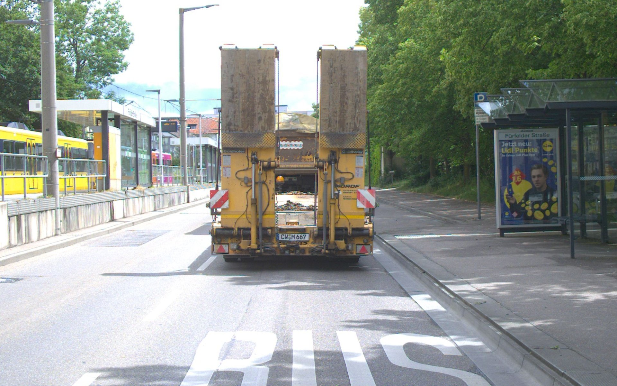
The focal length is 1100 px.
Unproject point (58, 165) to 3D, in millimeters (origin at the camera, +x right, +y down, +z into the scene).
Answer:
(-5557, -523, 24642)

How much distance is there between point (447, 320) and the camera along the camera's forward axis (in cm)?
1178

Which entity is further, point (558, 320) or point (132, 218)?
point (132, 218)

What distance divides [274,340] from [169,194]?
33369 millimetres

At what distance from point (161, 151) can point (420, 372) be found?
111ft

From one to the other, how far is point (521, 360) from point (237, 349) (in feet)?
8.07

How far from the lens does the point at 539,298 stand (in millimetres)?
11884

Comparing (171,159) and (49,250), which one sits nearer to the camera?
(49,250)

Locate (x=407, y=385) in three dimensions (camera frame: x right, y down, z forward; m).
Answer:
(0.74, 1.43, 8.11)

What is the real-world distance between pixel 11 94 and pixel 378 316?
5495 centimetres

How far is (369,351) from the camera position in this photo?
31.4 ft

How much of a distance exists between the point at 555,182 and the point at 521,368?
46.3 ft

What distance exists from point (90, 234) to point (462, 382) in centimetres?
1830

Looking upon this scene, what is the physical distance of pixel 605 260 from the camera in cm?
1621

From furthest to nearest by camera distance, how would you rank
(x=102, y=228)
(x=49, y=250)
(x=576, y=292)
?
(x=102, y=228) → (x=49, y=250) → (x=576, y=292)

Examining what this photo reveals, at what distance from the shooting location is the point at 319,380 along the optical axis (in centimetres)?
815

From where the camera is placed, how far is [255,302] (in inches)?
517

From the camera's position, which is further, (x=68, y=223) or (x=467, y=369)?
(x=68, y=223)

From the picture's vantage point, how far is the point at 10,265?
17.8 meters

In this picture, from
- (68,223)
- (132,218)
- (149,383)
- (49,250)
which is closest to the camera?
(149,383)

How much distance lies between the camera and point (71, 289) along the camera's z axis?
1444 cm

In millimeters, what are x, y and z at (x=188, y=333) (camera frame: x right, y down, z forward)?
(-1127, 1365, 10503)

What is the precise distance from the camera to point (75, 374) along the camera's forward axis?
8.40m
